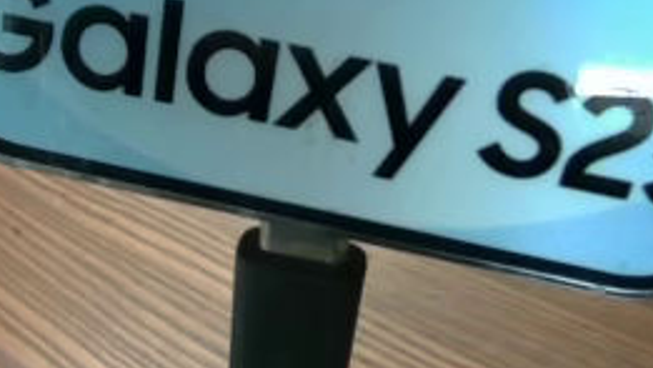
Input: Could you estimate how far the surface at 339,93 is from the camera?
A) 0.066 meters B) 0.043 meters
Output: A) 0.066 meters
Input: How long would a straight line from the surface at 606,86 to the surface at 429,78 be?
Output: 0.013 meters.
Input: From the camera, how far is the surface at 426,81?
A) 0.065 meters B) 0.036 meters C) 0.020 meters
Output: A) 0.065 meters
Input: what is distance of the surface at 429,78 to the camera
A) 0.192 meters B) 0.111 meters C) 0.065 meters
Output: C) 0.065 meters
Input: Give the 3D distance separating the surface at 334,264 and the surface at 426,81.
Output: 0.025 meters.
